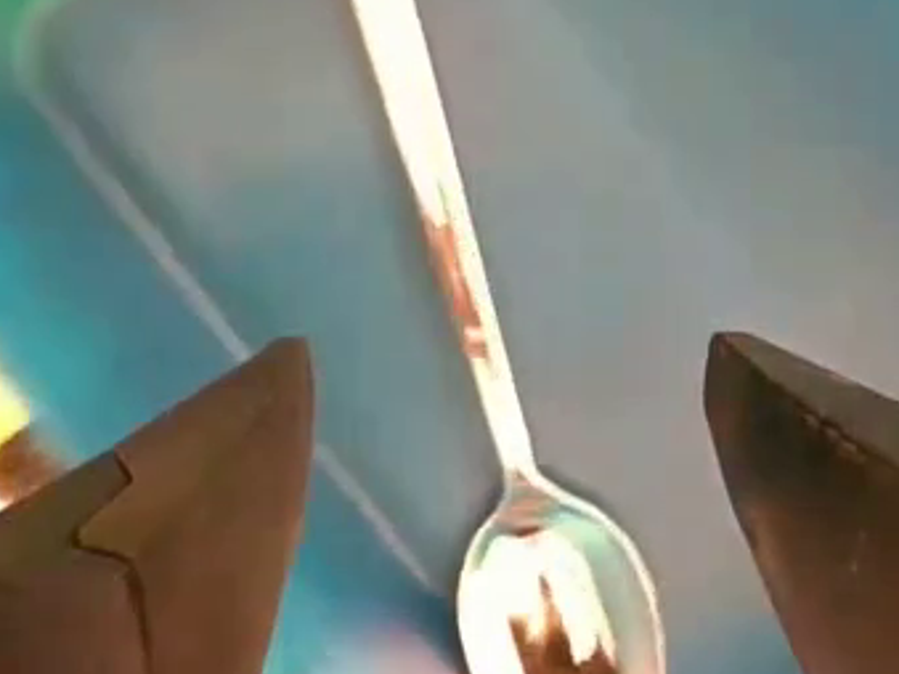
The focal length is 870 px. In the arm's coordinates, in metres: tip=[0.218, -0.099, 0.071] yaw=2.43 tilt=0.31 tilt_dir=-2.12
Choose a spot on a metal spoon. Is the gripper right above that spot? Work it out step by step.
Metal spoon: pixel (452, 269)
Going straight down, the gripper lands at: (513, 301)
Gap right in the picture ≈ -0.014 m
Gap up in the picture ≈ 0.007 m
Picture right, in the arm's axes = (cos(yaw), sin(yaw)) = (cos(2.43), sin(2.43)) = (-0.757, 0.653)
Picture up, in the arm's axes = (-sin(yaw), cos(yaw)) = (-0.653, -0.757)
Move = gap right × picture right + gap up × picture up = -0.014 × (-0.757, 0.653) + 0.007 × (-0.653, -0.757) = (0.006, -0.014) m
Goal = tip + move = (0.218, -0.099) + (0.006, -0.014) = (0.224, -0.113) m
Distance to move = √(0.006² + (-0.014)²) = 0.015 m
Lined up (within 0.02 m)? 0.015 < 0.02, so yes
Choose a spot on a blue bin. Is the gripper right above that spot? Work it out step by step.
Blue bin: pixel (879, 110)
Going straight down, the gripper lands at: (513, 301)
Gap right in the picture ≈ 0.078 m
Gap up in the picture ≈ 0.042 m
Picture right, in the arm's axes = (cos(yaw), sin(yaw)) = (cos(2.43), sin(2.43)) = (-0.757, 0.653)
Picture up, in the arm's axes = (-sin(yaw), cos(yaw)) = (-0.653, -0.757)
Move = gap right × picture right + gap up × picture up = 0.078 × (-0.757, 0.653) + 0.042 × (-0.653, -0.757) = (-0.086, 0.019) m
Goal = tip + move = (0.218, -0.099) + (-0.086, 0.019) = (0.132, -0.080) m
Distance to move = √((-0.086)² + 0.019²) = 0.088 m
Lined up (within 0.02 m)? 0.088 ≥ 0.02, so no
